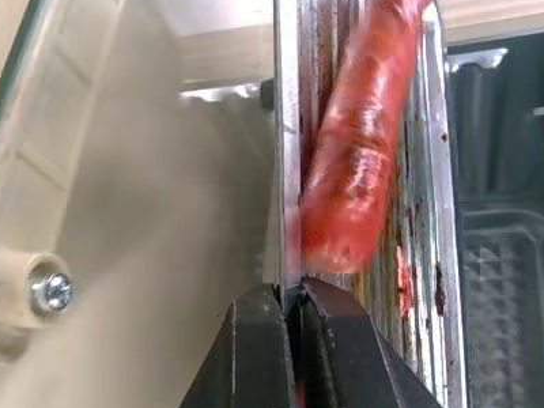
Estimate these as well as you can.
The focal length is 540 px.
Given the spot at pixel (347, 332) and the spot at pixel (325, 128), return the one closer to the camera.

The spot at pixel (347, 332).

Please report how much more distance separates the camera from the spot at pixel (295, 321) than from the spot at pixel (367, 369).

Approximately 20 mm.

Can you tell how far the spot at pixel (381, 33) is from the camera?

Approximately 139 mm.

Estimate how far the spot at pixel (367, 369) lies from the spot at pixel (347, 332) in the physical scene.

Approximately 7 mm.

